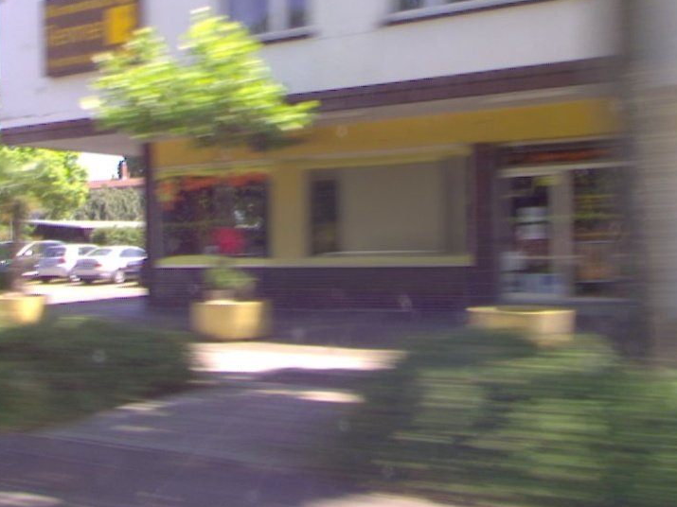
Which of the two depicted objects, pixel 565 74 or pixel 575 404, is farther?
pixel 565 74

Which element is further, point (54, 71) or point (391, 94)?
point (54, 71)

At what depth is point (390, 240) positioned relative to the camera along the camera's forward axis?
20.1 metres

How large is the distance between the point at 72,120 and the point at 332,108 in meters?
5.62

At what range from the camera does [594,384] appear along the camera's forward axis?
558 cm

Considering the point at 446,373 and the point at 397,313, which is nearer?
the point at 446,373

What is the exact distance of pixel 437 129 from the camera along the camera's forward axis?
52.1 ft

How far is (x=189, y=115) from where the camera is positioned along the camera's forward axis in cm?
1198

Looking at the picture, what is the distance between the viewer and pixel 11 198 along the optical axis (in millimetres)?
15391

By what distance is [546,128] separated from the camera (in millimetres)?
15044

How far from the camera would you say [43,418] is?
744cm

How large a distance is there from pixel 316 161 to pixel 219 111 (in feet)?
15.6

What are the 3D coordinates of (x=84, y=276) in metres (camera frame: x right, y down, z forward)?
(-9.56, 0.83, 34.31)

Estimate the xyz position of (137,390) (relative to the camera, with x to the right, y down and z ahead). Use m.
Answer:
(-1.83, 1.20, 8.35)

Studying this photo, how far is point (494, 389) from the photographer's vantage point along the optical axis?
223 inches

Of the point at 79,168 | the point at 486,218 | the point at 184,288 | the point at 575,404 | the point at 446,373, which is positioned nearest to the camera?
the point at 575,404

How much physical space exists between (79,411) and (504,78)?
8022 mm

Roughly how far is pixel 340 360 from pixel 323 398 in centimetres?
218

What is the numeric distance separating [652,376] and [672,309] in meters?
0.44

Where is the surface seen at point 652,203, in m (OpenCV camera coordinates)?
(1.97, -0.30, 6.04)

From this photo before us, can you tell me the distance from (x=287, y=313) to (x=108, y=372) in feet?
29.7

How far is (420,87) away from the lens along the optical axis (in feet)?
45.2

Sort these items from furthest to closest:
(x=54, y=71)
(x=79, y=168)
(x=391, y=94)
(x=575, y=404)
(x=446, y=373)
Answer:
1. (x=79, y=168)
2. (x=54, y=71)
3. (x=391, y=94)
4. (x=446, y=373)
5. (x=575, y=404)
